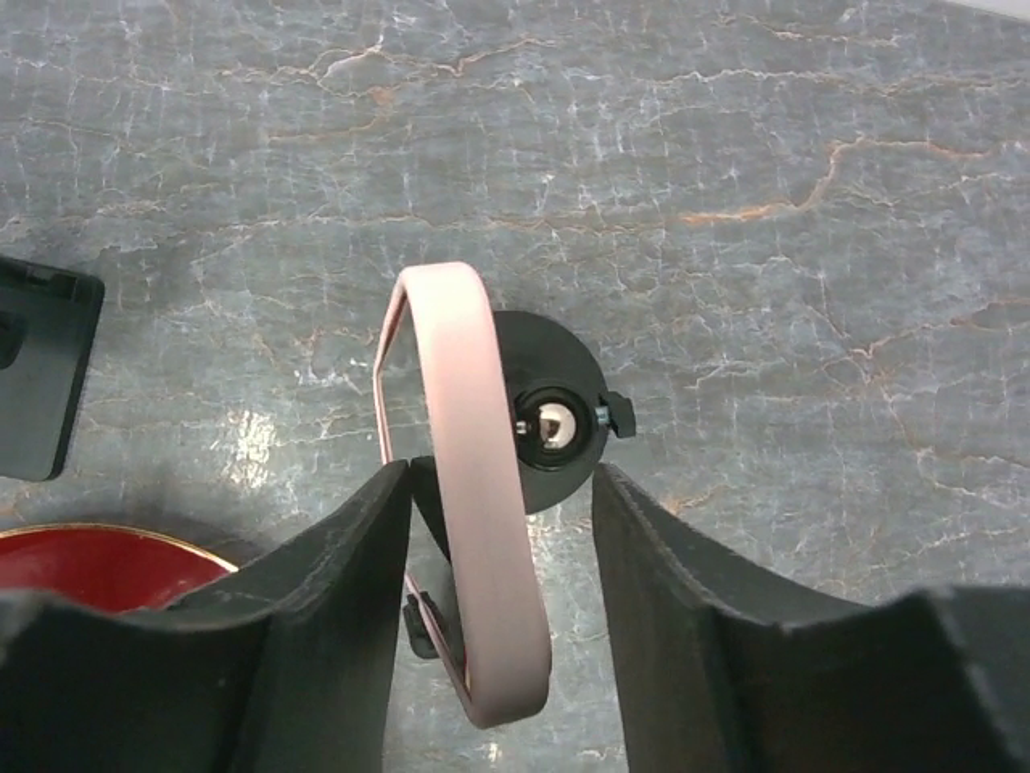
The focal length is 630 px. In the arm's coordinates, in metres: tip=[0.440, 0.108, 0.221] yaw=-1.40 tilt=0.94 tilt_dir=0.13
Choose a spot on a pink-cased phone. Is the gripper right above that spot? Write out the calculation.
Pink-cased phone: at (475, 483)
Where the gripper would land: (504, 475)
Offset right in the image ≈ -0.007 m
Offset up in the image ≈ 0.001 m
Image right, in the arm's axes = (cos(yaw), sin(yaw)) = (cos(-1.40), sin(-1.40)) = (0.170, -0.985)
Image up, in the arm's axes = (-sin(yaw), cos(yaw)) = (0.985, 0.170)
Move = offset right × image right + offset up × image up = -0.007 × (0.170, -0.985) + 0.001 × (0.985, 0.170) = (0.000, 0.007) m
New position = tip + move = (0.440, 0.108) + (0.000, 0.007) = (0.440, 0.115) m
Distance to move = √(0.000² + 0.007²) = 0.007 m
Lined up (within 0.02 m)? 0.007 < 0.02, so yes
